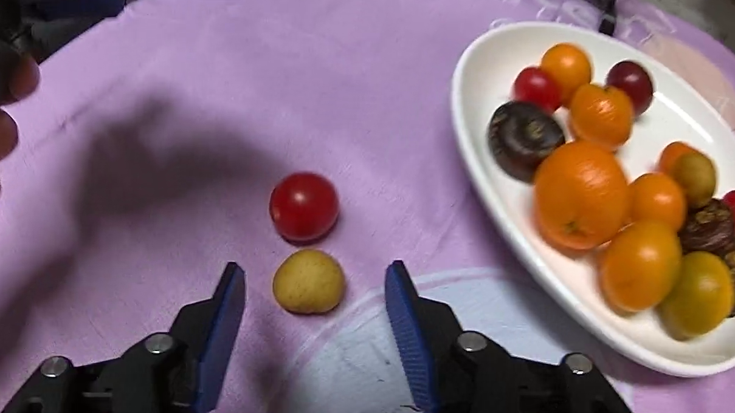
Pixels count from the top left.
Looking at the frame, which way is the small fruit located at [307, 283] from the tomato located at [304, 206], up or down?

down

Quick check: is the small fruit located at [307, 283] more than 50 millimeters wide? Answer yes or no.

no

